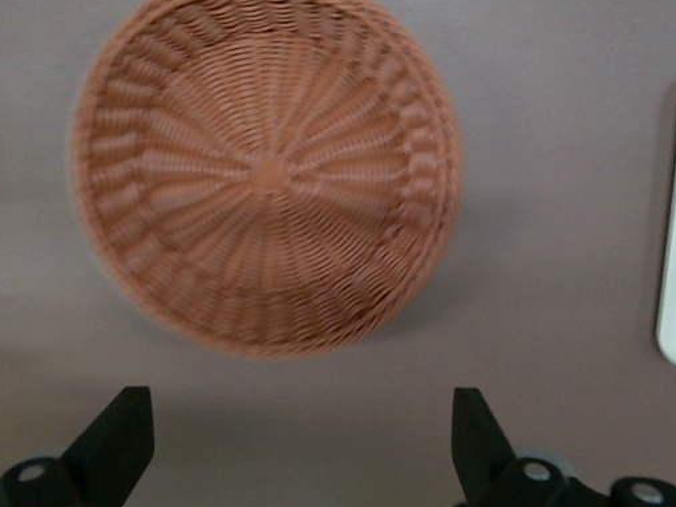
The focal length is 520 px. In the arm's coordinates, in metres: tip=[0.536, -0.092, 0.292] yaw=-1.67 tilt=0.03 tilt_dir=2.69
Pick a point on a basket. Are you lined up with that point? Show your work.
Basket: at (268, 165)
Going straight down, the gripper lands at: (332, 228)
Gap right in the picture ~ -0.052 m
Gap up in the picture ~ 0.053 m
Picture right, in the arm's axes = (cos(yaw), sin(yaw)) = (cos(-1.67), sin(-1.67)) = (-0.099, -0.995)
Picture up, in the arm's axes = (-sin(yaw), cos(yaw)) = (0.995, -0.099)
Move = gap right * picture right + gap up * picture up = -0.052 * (-0.099, -0.995) + 0.053 * (0.995, -0.099) = (0.058, 0.046) m
Goal = tip + move = (0.536, -0.092) + (0.058, 0.046) = (0.594, -0.046) m
Distance to move = sqrt(0.058**2 + 0.046**2) = 0.074 m
Lined up (within 0.02 m)? 0.074 >= 0.02, so no
